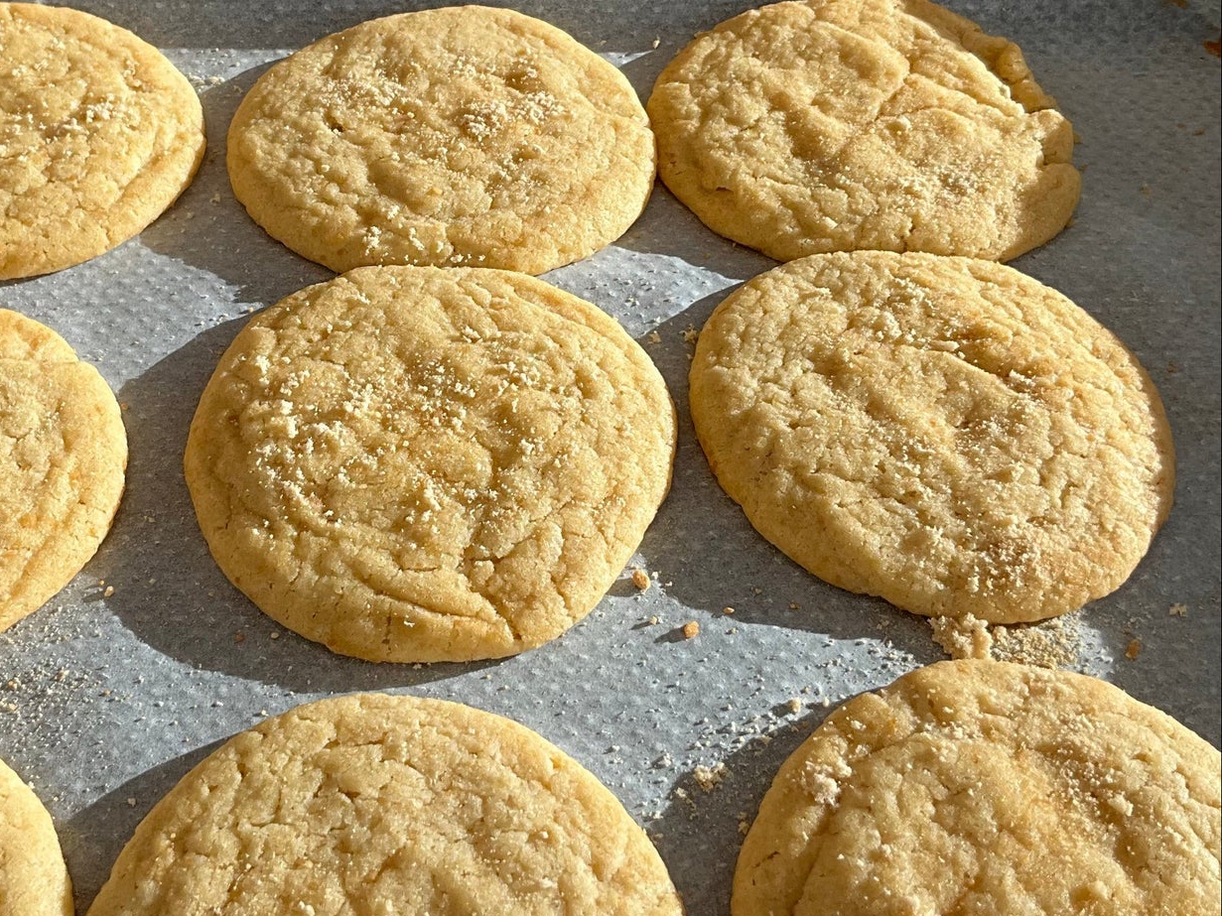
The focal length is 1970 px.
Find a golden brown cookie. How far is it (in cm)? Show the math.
Position in the image: (430, 461)
Edges: (188, 480), (671, 444)
Size in pixels = √((671 − 188)² + (480 − 444)²) = 484 px
Real size ≈ 8.9 cm
Depth = focal length × real size / size in pixels = 1970 × 8.9 / 484 = 36.2 cm
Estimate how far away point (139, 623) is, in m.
0.346
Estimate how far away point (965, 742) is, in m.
0.325
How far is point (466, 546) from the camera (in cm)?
35.0
